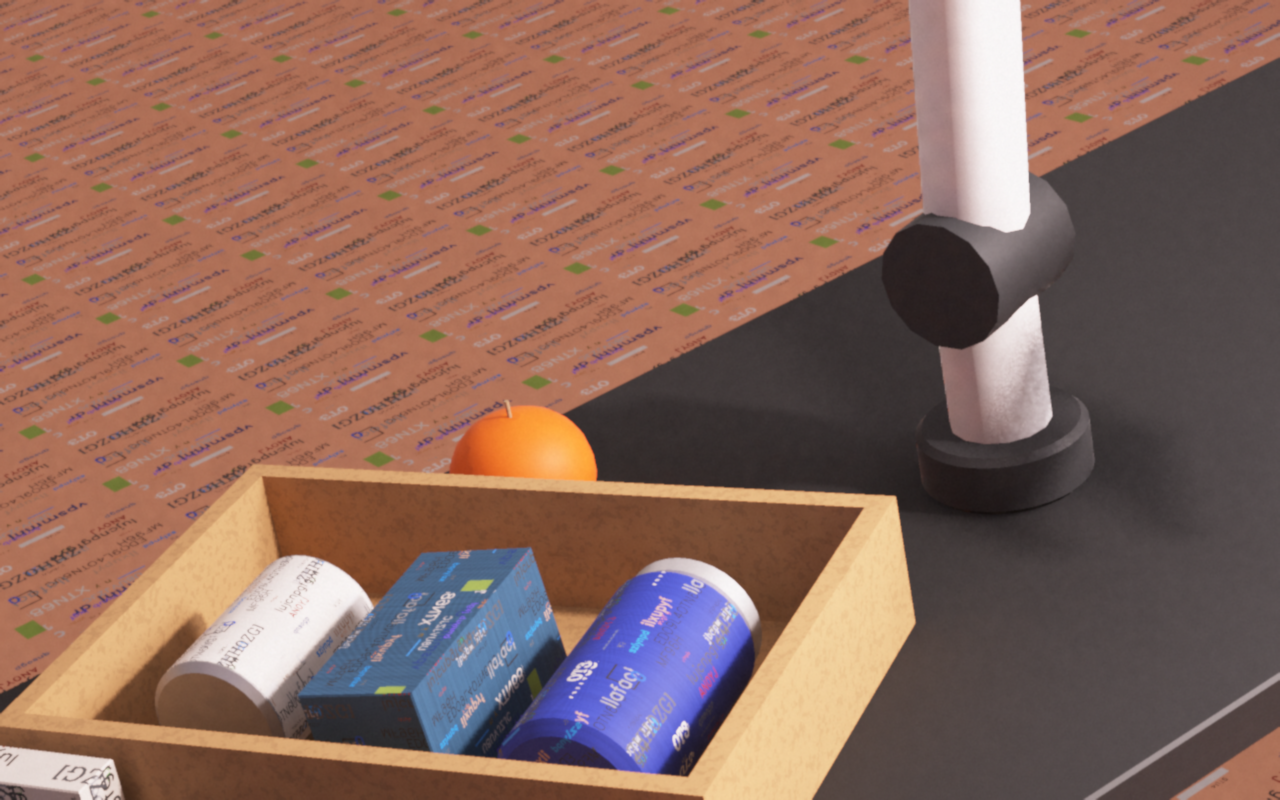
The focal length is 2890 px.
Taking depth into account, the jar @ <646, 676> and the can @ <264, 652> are 0.21 m apart.
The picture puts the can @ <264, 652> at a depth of 1.43 m.
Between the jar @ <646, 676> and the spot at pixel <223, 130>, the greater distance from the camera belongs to the spot at pixel <223, 130>.
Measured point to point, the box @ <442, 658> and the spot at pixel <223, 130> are 3.11 m apart.
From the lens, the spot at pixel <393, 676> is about 1.36 m away.
